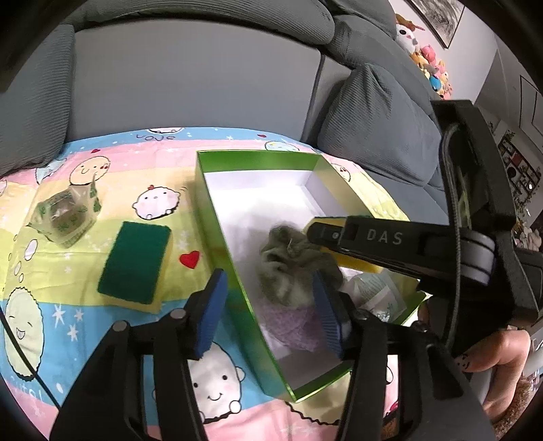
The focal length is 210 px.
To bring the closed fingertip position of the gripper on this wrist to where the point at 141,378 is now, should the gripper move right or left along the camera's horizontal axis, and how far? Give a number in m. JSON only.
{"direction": "left", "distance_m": 0.050}

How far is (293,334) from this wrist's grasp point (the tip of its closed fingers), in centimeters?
7.7

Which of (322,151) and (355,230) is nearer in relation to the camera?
(355,230)

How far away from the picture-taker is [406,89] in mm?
596

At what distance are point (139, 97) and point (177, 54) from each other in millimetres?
142

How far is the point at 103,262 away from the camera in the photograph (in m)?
0.18

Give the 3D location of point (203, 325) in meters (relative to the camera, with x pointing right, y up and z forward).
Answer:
(-0.029, -0.043, 0.076)

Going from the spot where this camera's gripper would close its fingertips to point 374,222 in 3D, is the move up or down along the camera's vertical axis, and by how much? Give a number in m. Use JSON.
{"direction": "up", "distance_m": 0.035}

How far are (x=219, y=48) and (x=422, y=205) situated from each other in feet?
2.69

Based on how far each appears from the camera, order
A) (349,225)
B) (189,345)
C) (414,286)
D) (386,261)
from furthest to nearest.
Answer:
(414,286) > (349,225) > (386,261) > (189,345)

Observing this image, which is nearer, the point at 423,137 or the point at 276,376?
the point at 276,376

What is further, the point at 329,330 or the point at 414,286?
the point at 414,286

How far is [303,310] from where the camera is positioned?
0.18 metres

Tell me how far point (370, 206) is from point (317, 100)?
388 millimetres

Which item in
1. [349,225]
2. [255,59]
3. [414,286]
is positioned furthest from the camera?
[255,59]

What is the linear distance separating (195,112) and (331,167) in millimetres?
389

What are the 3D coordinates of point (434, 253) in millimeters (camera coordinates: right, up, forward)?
(64, -13, 64)

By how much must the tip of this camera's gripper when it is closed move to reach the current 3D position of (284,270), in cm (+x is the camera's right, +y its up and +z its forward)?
(1.0, -0.7, 4.4)

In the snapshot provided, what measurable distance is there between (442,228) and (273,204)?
261mm

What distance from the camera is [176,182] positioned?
303 millimetres

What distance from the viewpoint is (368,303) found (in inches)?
6.90

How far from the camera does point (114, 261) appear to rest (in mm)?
157

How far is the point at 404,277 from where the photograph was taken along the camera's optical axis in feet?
0.72

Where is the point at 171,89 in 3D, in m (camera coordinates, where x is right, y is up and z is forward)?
(-0.255, 0.332, 0.398)

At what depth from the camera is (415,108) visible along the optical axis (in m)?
0.58

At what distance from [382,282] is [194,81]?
0.57 m

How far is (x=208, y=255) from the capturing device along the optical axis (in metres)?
0.23
